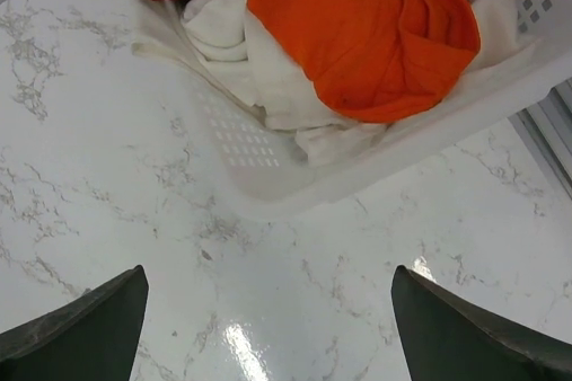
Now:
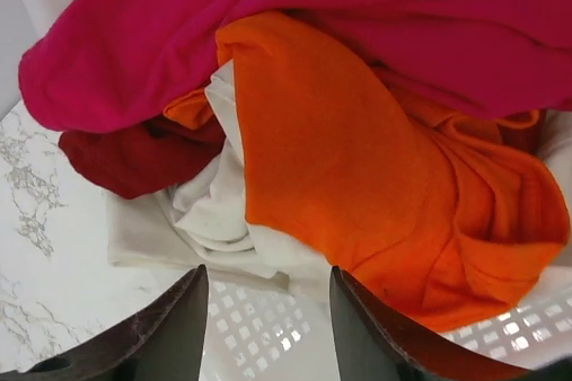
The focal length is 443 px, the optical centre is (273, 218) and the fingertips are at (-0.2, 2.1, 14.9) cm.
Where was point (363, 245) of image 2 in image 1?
[332, 46]
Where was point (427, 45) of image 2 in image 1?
out of view
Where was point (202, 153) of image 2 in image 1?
out of view
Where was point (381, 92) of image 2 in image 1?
out of view
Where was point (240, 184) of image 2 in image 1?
out of view
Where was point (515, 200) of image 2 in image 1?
[443, 16]
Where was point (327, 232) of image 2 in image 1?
[306, 33]
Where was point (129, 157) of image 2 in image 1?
out of view
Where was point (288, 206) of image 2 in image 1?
[279, 2]
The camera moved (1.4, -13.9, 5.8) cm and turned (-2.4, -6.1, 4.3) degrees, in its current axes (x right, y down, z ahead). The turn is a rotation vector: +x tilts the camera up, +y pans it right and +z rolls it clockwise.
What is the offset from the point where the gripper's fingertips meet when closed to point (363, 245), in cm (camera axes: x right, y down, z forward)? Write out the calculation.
Same point in image 1: (332, 46)
Lens distortion: small
Corrected for the turn = (332, 46) rotated by (2.4, 6.1, -4.3) degrees = (368, 15)
Disparity in y = 15 - 245 = -230 px
Pixels from centre = 15 - 218 = -203 px
Depth = (focal length · move down - pixels from centre · move ahead) / disparity = (443 · (-13.9) - (-203) · 5.8) / (-230) = (-6157.7 - (-1177.4)) / (-230) = -4980.3 / (-230) = 21.7 cm
Right of the camera = (x - centre x) · depth / focal length = (363 - 273) · 21.7 / 443 = 4.4 cm
Down from the camera = (y - centre y) · depth / focal length = (245 - 218) · 21.7 / 443 = 1.3 cm
Offset = (right, down, depth) - fingertips = (4.4, 1.3, 21.7) - (-0.2, 2.1, 14.9) = (4.6, -0.8, 6.8) cm
Would closing now pinch that exact spot? no
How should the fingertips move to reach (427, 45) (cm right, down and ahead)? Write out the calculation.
Same point in image 1: out of view, so can't triangulate
Depth ≈ 18.3 cm
Right of the camera = (x - centre x) · depth / focal length = (427 - 273) · 18.3 / 443 = 6.4 cm
Down from the camera = (y - centre y) · depth / focal length = (45 - 218) · 18.3 / 443 = -7.1 cm
Offset = (right, down, depth) - fingertips = (6.4, -7.1, 18.3) - (-0.2, 2.1, 14.9) = (6.6, -9.2, 3.4) cm
Would closing now pinch that exact spot? no
